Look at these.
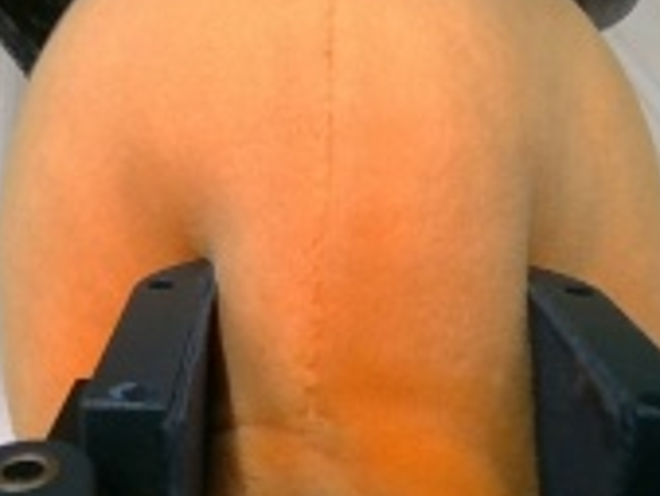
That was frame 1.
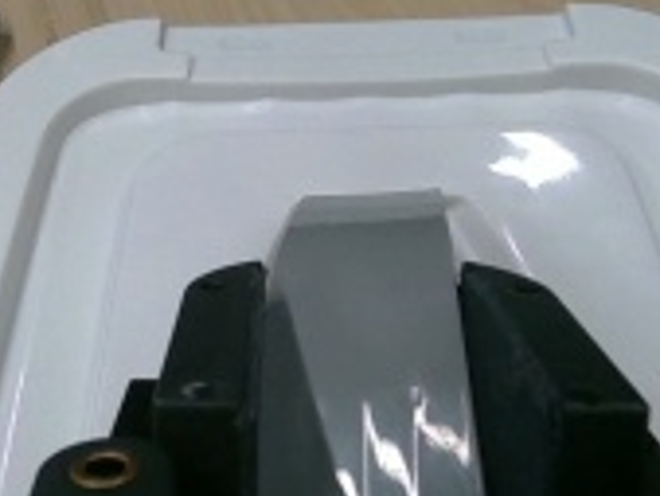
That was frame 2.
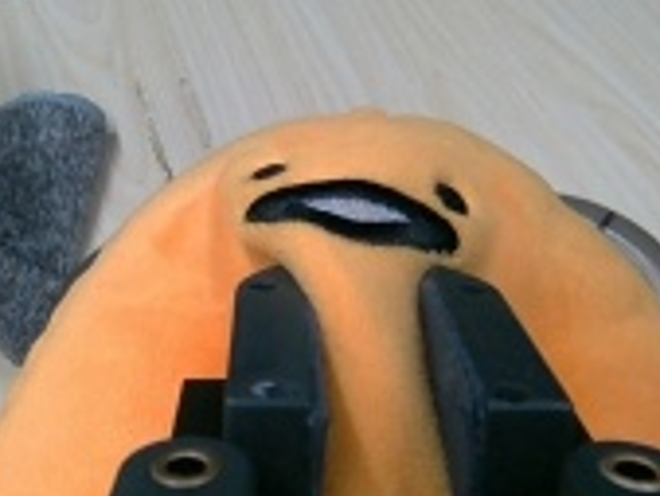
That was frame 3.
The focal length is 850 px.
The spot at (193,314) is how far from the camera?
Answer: 5.0 in
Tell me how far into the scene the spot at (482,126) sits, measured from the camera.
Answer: 17.4 in
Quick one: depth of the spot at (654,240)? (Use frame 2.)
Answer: 7.0 in
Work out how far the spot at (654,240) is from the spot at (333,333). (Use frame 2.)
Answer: 4.3 in
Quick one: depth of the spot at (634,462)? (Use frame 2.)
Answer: 2.9 in
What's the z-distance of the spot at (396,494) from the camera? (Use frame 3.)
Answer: 3.4 in
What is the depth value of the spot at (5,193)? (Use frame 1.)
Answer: 4.4 in
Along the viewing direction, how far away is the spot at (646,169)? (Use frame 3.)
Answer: 16.8 in
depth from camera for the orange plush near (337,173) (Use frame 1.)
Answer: 3.4 in
